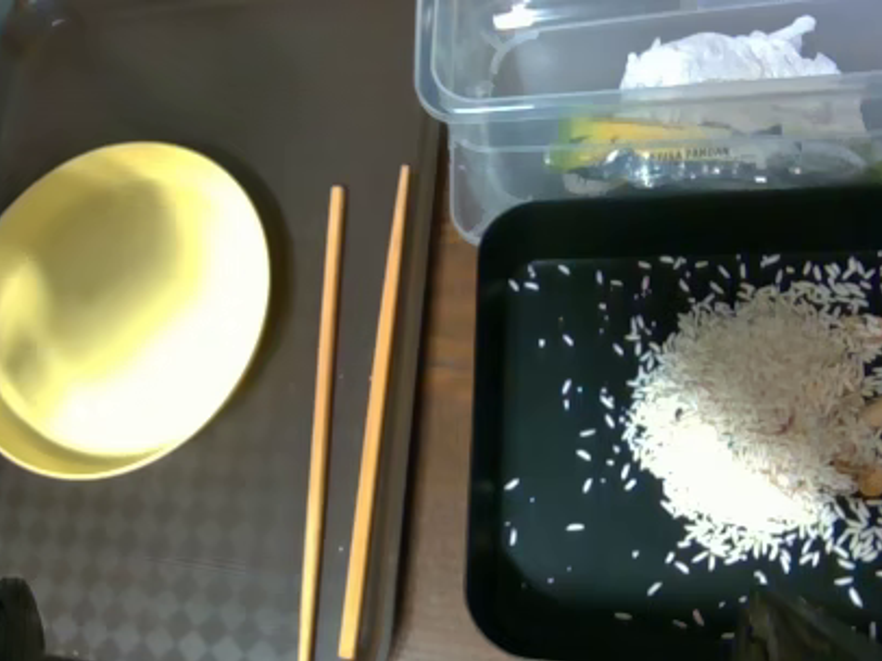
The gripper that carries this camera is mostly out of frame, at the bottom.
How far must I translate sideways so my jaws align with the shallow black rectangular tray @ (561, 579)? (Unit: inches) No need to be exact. Right: 3 inches
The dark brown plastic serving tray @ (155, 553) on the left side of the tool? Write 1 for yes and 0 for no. 1
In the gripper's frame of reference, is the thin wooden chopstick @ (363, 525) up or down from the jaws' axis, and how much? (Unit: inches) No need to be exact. Down: 5 inches
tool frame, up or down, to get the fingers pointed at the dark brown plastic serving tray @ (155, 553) Down
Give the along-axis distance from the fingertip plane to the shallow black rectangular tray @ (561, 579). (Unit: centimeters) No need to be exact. 17 centimeters
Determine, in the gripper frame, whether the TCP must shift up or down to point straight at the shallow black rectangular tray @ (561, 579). Down
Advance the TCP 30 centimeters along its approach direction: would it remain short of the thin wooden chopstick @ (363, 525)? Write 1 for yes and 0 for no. 0
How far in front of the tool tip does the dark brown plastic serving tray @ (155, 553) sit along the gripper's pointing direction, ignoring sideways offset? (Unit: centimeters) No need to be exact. 21 centimeters
